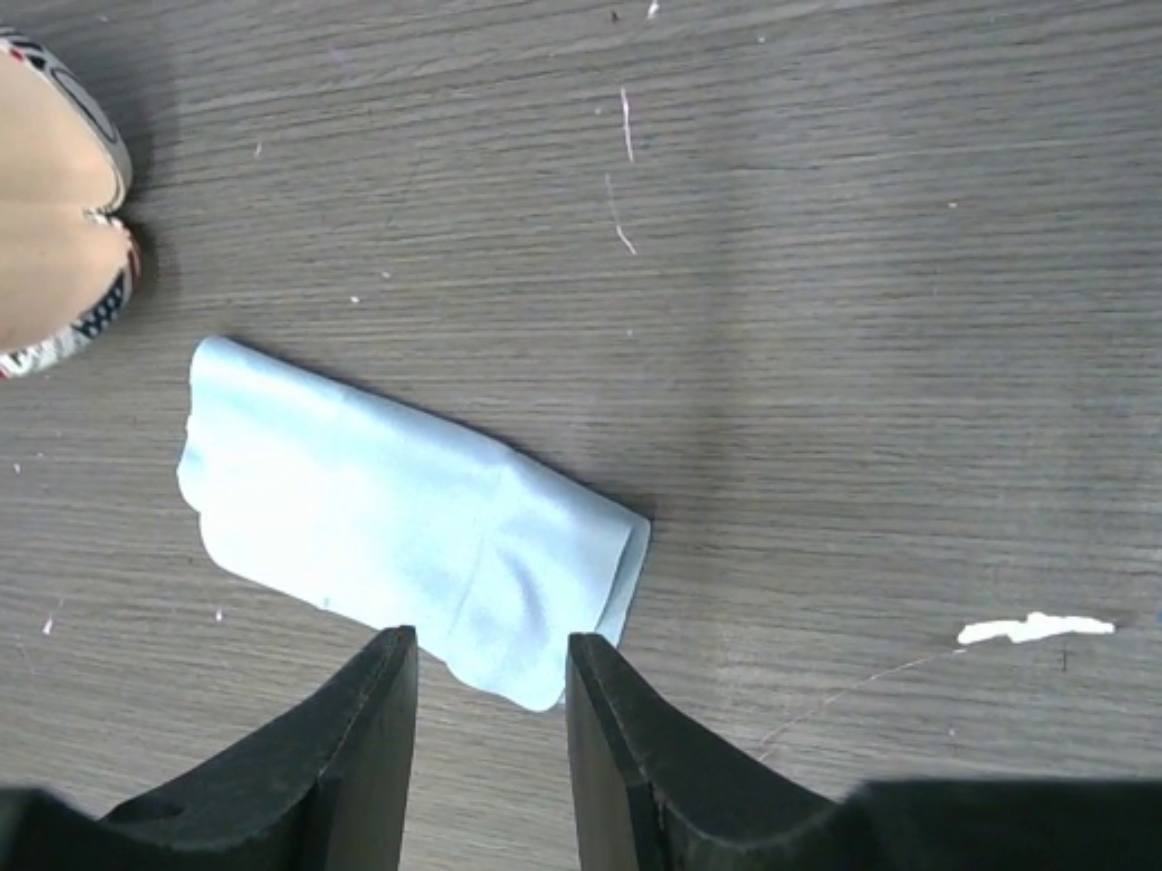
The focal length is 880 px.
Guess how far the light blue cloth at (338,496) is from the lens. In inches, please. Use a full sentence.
The light blue cloth at (338,496) sits 10.1 inches from the camera.
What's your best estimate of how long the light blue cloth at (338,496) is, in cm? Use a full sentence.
The length of the light blue cloth at (338,496) is about 14.4 centimetres.
